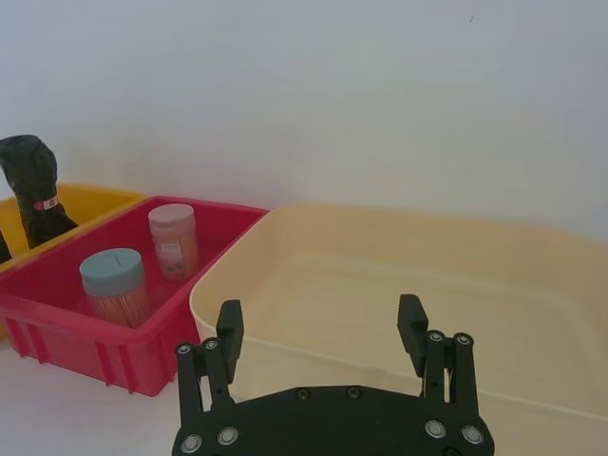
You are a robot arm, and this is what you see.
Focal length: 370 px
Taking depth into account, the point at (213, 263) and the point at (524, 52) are 0.346 m apart.
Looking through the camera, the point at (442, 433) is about 0.100 m away.
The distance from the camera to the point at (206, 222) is 0.483 m.
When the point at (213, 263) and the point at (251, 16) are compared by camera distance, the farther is the point at (251, 16).
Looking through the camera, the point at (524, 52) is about 0.342 m away.
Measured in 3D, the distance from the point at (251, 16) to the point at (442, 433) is 0.418 m.
